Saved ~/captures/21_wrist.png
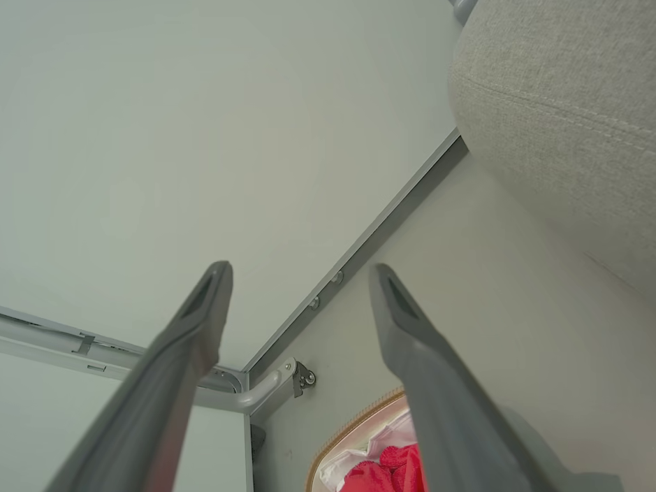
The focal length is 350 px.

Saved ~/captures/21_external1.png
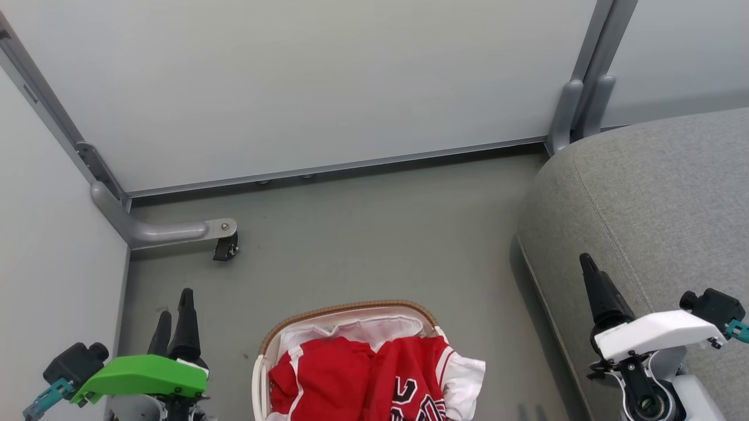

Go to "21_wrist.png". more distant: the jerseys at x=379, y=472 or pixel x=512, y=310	Pixel x=512, y=310.
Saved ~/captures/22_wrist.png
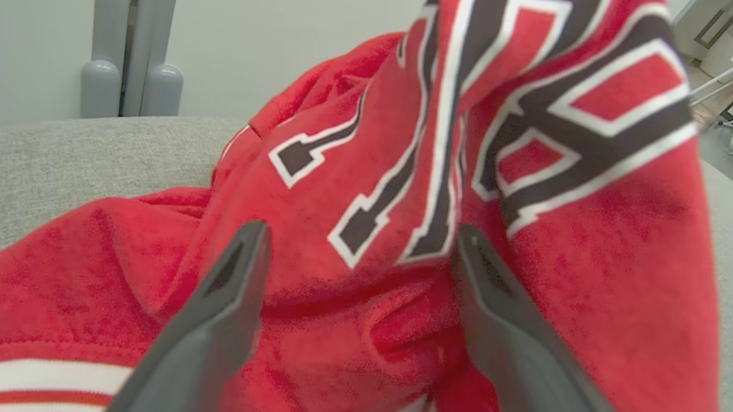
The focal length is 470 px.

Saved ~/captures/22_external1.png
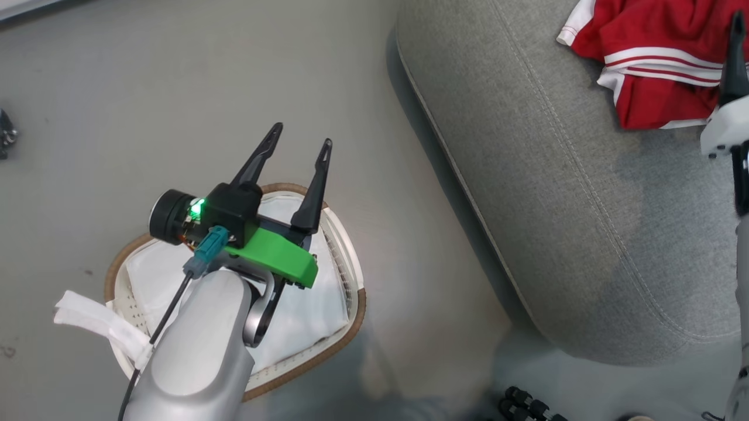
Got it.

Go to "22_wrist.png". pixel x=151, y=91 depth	56 cm.
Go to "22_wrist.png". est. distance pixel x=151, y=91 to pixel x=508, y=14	56 cm.
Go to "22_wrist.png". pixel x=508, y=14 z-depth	8 cm.
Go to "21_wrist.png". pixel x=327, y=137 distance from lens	63 cm.
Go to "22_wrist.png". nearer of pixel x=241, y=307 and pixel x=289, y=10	Pixel x=241, y=307.
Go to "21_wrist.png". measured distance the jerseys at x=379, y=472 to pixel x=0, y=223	76 cm.
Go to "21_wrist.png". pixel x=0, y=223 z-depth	56 cm.
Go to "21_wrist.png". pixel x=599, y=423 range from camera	41 cm.
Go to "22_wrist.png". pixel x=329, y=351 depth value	10 cm.
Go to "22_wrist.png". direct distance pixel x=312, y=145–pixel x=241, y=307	5 cm.
